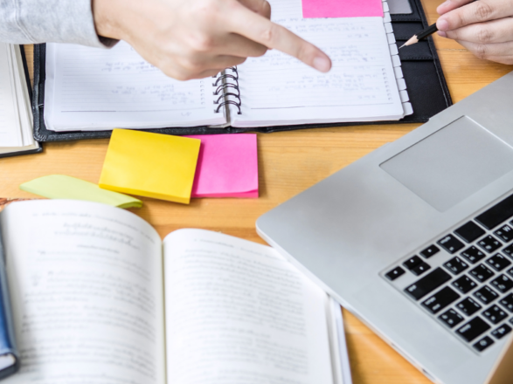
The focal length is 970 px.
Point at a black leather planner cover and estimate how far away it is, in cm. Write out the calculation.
Pixel: (413, 76)
Opposite edges: (36, 118), (438, 65)
Size in pixels = √((438 - 36)² + (118 - 65)²) = 405 px
Real size ≈ 36.1 cm
Distance = focal length × real size / size in pixels = 970 × 36.1 / 405 = 86.5 cm
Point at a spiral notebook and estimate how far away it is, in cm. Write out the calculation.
Pixel: (253, 84)
Opposite edges: (36, 105), (438, 59)
Size in pixels = √((438 - 36)² + (105 - 59)²) = 405 px
Real size ≈ 35.0 cm
Distance = focal length × real size / size in pixels = 970 × 35.0 / 405 = 83.8 cm
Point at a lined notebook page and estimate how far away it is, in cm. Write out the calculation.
Pixel: (120, 92)
Opposite edges: (46, 80), (223, 113)
Size in pixels = √((223 - 46)² + (113 - 80)²) = 180 px
Real size ≈ 15.4 cm
Distance = focal length × real size / size in pixels = 970 × 15.4 / 180 = 83.0 cm
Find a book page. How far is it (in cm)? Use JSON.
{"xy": [242, 339], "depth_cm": 65.5}
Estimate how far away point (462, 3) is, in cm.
88.2
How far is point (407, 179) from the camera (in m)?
0.769
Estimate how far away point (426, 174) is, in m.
0.774
